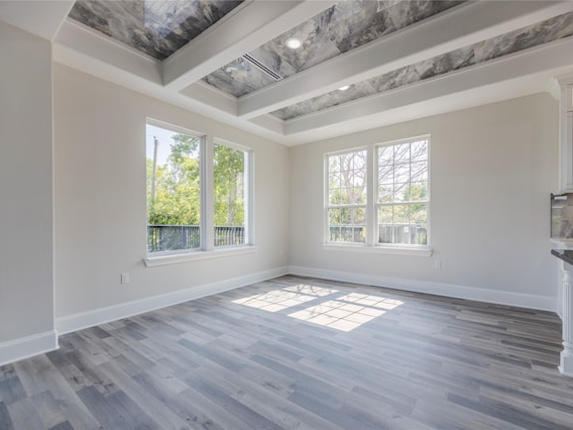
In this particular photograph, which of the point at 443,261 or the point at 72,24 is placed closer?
the point at 72,24

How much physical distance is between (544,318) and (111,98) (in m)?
5.61

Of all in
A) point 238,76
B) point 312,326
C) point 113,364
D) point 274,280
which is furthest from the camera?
point 274,280

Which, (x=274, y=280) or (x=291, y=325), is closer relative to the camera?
(x=291, y=325)

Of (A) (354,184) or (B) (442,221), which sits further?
(A) (354,184)

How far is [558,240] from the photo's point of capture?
3029mm

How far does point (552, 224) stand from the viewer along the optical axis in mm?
3280

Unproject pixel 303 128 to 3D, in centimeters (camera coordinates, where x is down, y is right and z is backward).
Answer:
(-154, 31, -491)

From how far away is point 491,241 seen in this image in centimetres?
369

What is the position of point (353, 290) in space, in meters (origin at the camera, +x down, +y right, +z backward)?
(1.22, 1.09, -4.41)

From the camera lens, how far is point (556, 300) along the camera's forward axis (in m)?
3.25

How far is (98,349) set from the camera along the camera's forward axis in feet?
8.29

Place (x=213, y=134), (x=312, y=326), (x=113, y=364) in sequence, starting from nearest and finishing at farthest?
(x=113, y=364) → (x=312, y=326) → (x=213, y=134)

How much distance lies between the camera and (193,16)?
255cm

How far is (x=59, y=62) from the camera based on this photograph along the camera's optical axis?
2879mm

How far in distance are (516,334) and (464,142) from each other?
258 centimetres

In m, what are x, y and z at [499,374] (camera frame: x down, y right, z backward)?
(1.19, 1.60, -2.00)

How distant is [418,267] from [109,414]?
13.4 ft

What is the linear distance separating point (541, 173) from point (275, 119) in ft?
13.0

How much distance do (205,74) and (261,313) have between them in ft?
9.34

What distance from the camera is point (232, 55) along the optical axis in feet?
8.87

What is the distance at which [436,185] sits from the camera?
13.6 ft

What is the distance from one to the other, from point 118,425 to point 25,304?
1583mm
